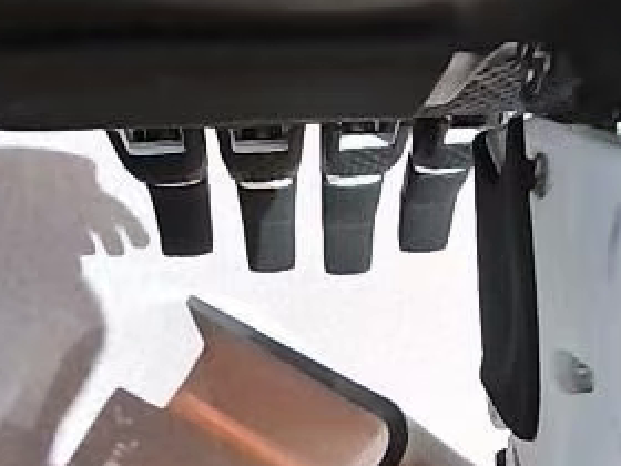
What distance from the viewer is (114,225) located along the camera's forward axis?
49.9 centimetres

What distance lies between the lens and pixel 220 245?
0.539 m

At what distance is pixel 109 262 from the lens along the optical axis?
494 millimetres

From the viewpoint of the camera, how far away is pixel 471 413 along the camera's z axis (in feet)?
2.146

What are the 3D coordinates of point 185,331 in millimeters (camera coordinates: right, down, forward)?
(-92, 73, 518)

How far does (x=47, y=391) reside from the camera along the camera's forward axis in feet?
1.527

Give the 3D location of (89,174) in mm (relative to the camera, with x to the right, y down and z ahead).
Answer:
(-151, -39, 494)

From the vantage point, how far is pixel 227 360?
1.743ft

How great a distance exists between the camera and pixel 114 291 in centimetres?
49.4

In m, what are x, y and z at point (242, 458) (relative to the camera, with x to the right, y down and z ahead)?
(-0.052, 0.173, 0.531)

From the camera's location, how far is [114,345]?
0.491 metres

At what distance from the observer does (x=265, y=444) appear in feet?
1.776
